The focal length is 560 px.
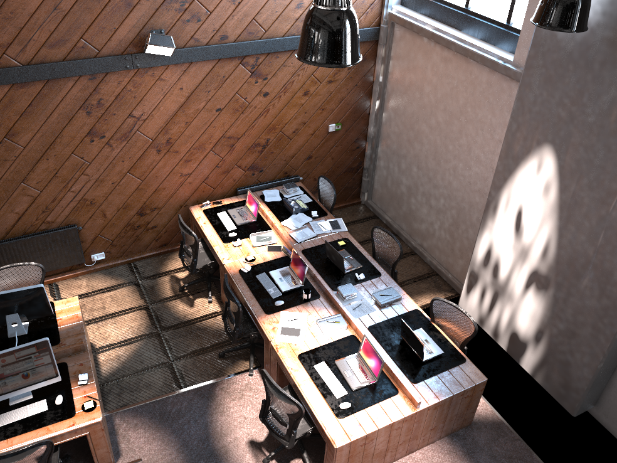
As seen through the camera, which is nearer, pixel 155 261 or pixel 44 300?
pixel 44 300

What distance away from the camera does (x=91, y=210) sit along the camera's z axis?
23.5 ft

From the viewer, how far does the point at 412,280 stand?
782 cm

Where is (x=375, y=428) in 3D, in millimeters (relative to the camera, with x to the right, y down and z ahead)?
(604, 1767, 4986)

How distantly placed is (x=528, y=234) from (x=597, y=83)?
1720 mm

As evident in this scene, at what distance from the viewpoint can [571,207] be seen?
17.4 feet

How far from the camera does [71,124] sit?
254 inches

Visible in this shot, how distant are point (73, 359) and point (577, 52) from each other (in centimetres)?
547

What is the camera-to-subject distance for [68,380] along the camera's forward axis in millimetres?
5246

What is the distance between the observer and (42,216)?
22.7 feet

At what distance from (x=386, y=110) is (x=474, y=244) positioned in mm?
2423

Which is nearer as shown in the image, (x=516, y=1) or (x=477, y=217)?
(x=516, y=1)

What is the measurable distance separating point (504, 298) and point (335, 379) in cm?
236

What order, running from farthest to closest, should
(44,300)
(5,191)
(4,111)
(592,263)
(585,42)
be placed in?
(5,191)
(4,111)
(44,300)
(592,263)
(585,42)

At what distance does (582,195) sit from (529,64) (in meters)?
1.35

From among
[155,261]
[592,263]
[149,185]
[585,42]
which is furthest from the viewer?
[155,261]

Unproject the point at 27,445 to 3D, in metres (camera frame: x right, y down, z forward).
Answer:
(-2.19, 1.67, 4.35)

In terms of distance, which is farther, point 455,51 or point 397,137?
point 397,137

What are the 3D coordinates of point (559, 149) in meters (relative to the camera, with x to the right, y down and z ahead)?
(2.38, -0.77, 5.26)

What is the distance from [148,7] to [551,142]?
4.49m

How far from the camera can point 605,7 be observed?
14.9ft

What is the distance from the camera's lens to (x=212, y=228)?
7.32 meters

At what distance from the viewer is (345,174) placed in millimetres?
8903
